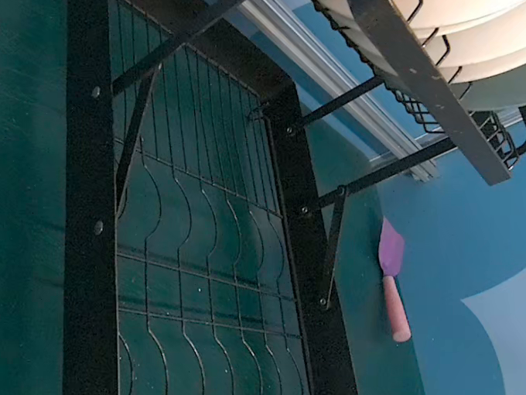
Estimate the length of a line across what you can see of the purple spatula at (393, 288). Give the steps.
Physical size ≈ 18.4 cm
Opposite edges: (389, 222), (397, 342)
Size in the image = √((397 − 389)² + (342 − 222)²) = 120 px
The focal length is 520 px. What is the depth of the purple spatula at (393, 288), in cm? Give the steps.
Distance from the camera = focal length × physical size / size in the image = 520 × 18.4 / 120 = 79.7 cm
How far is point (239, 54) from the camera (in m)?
0.562
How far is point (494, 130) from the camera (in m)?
0.383
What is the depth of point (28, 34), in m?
0.393
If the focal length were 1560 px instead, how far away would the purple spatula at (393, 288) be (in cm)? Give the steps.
Distance from the camera = focal length × physical size / size in the image = 1560 × 18.4 / 120 = 239.2 cm
